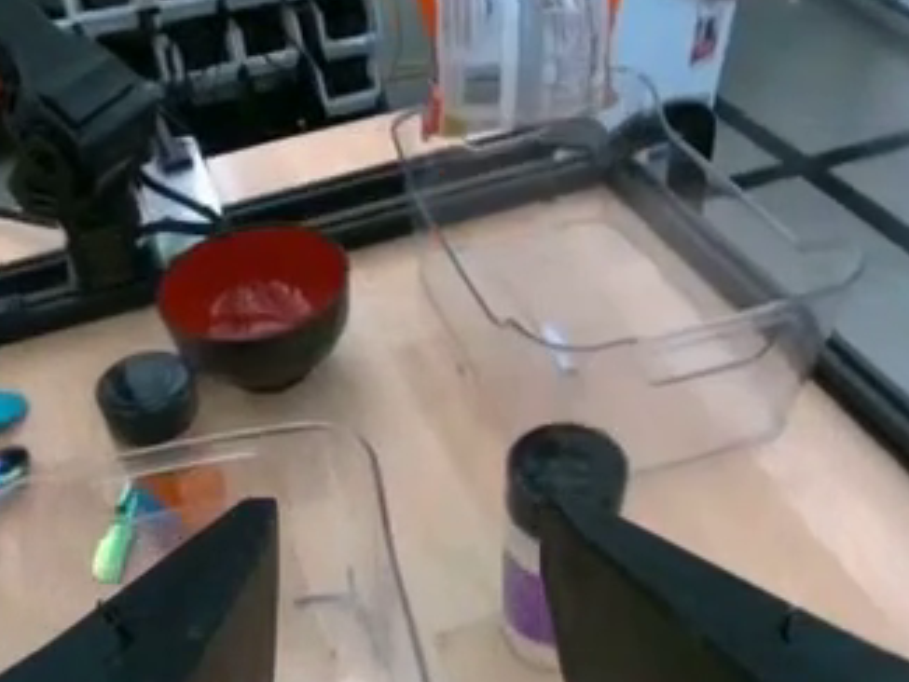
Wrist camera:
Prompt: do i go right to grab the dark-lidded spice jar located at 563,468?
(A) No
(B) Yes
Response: B

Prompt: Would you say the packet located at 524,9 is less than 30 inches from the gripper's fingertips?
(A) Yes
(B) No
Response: A

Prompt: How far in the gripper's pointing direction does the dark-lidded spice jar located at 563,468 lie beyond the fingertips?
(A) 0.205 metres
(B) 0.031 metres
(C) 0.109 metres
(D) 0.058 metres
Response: A

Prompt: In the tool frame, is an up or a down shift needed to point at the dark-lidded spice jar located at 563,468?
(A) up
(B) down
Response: B

